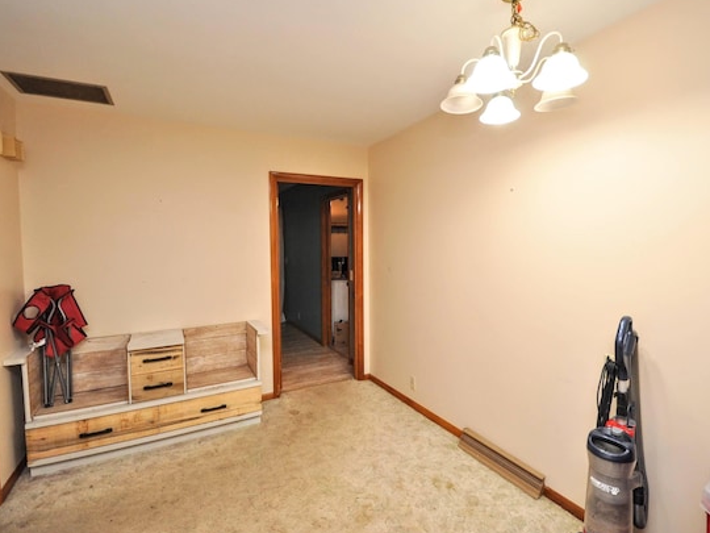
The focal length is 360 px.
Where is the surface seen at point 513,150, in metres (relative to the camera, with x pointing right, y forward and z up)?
(1.01, 2.23, 0.73)

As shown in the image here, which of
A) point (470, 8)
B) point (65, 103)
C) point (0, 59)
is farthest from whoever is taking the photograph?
point (65, 103)

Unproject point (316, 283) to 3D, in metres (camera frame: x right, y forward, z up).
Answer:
(-0.56, 5.49, -0.25)

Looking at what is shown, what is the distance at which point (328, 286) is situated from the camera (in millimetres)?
4998

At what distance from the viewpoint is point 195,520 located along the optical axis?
2064mm

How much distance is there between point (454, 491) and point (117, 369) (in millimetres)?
2670

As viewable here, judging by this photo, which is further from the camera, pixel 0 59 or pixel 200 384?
pixel 200 384

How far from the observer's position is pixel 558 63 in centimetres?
118

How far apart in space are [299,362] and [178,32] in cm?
367

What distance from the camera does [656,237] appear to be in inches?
61.7

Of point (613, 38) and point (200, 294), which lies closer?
point (613, 38)

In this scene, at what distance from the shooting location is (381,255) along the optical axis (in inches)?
148

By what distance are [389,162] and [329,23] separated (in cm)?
191

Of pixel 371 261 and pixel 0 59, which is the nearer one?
pixel 0 59

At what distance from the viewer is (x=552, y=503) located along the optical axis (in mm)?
2054

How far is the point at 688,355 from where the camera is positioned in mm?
1485

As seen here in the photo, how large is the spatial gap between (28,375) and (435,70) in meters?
3.20

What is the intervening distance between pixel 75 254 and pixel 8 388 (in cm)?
100

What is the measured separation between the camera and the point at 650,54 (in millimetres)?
1543

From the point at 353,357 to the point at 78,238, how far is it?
286 cm

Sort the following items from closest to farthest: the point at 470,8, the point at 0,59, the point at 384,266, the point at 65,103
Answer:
the point at 470,8 → the point at 0,59 → the point at 65,103 → the point at 384,266

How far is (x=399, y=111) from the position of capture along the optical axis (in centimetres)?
283

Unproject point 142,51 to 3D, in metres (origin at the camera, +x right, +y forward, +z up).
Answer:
(-1.13, 2.00, 1.15)
